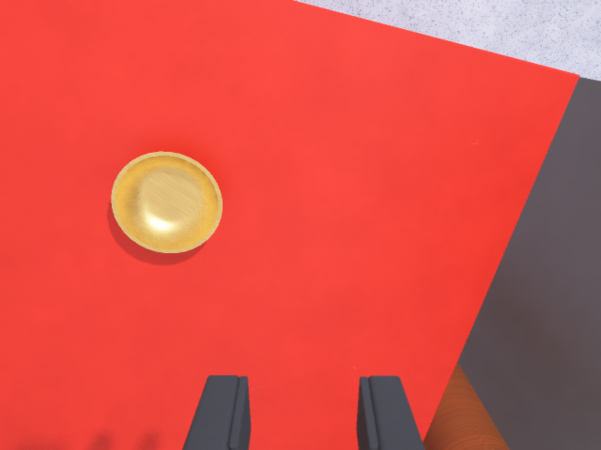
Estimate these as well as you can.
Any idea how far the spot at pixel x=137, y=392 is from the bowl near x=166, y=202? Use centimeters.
20.1 cm
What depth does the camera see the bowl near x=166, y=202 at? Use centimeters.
39.8 cm
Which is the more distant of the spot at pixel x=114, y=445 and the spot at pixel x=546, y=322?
the spot at pixel x=546, y=322
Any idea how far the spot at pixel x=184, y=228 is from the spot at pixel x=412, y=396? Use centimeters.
29.2 cm
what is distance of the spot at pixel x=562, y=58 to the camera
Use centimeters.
119.7 cm
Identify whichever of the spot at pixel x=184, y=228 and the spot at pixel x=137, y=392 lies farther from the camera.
the spot at pixel x=137, y=392
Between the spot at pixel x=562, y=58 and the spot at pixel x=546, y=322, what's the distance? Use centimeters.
79.7 cm
